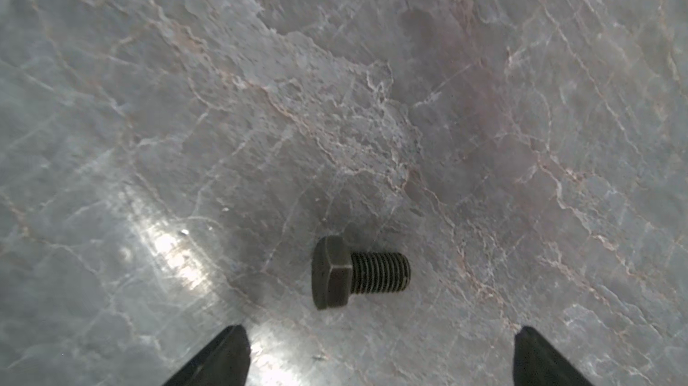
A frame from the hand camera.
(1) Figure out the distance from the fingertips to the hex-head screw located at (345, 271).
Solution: Approximately 0.024m.
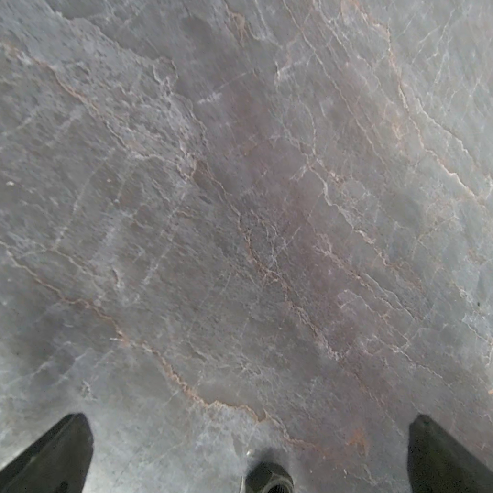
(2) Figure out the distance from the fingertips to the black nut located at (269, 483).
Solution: Approximately 0.074m.
